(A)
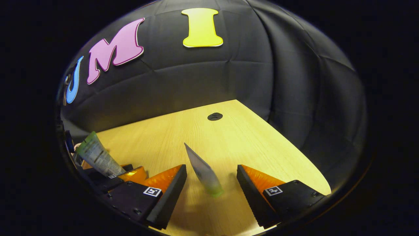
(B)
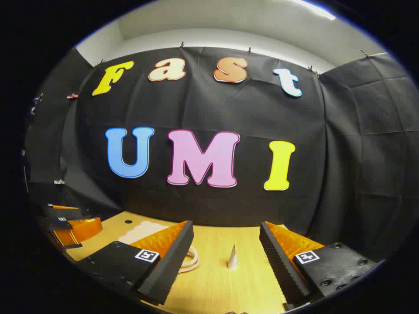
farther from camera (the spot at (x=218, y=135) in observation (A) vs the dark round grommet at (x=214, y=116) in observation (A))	dark round grommet at (x=214, y=116) in observation (A)
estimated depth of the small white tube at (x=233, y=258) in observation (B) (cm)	36.2
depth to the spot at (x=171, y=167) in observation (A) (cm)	20.0
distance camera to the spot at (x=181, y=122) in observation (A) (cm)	38.9
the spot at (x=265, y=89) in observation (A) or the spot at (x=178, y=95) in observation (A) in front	spot at (x=178, y=95) in observation (A)
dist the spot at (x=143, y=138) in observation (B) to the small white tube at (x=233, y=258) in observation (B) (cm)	73.6
